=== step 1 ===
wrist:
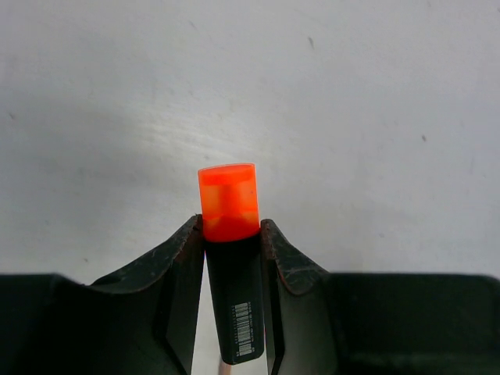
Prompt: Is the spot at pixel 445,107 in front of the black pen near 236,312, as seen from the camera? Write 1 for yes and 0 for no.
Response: 0

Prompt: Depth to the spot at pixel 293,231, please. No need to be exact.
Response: 14 in

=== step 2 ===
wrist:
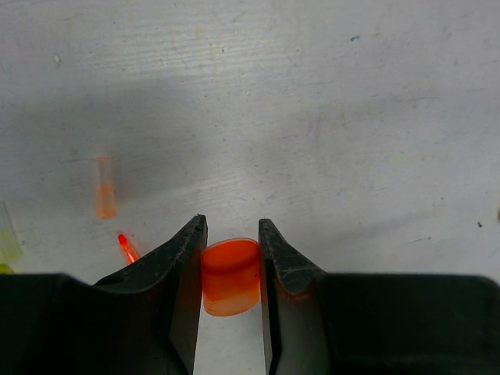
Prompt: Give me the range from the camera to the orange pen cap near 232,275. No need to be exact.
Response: 5 in

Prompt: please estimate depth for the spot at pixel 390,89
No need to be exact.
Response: 9 in

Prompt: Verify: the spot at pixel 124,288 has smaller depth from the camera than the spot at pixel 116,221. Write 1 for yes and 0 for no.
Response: 1

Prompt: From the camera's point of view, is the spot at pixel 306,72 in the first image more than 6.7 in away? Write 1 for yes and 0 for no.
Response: 1

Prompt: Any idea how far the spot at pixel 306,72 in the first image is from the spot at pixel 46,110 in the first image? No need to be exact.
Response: 10 in

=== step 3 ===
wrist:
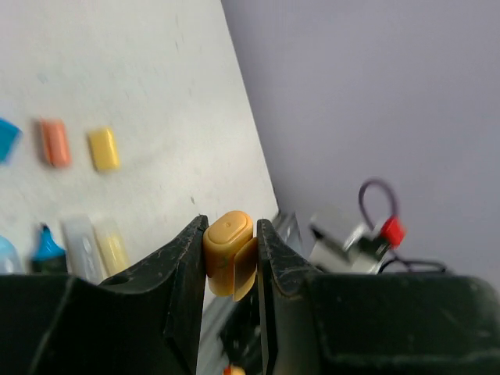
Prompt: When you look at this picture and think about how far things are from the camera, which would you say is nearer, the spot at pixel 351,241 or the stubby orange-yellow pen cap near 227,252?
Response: the stubby orange-yellow pen cap near 227,252

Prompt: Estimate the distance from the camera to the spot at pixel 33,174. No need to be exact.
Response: 10 in

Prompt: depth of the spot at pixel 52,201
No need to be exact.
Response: 11 in

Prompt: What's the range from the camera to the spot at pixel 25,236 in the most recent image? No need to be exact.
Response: 10 in

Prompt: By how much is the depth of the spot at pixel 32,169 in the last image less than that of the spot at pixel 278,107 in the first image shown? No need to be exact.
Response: 2 in

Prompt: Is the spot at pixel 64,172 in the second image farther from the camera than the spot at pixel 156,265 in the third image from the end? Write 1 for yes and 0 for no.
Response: 1

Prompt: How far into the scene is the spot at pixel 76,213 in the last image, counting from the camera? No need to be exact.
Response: 12 in

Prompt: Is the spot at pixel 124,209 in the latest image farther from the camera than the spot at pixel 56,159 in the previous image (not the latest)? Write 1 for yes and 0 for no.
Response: 1

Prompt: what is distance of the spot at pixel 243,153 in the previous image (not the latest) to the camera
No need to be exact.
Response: 9 in

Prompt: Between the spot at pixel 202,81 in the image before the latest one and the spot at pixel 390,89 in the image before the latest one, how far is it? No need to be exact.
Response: 6 in

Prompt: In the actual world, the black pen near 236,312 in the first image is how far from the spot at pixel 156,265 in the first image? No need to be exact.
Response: 2 in

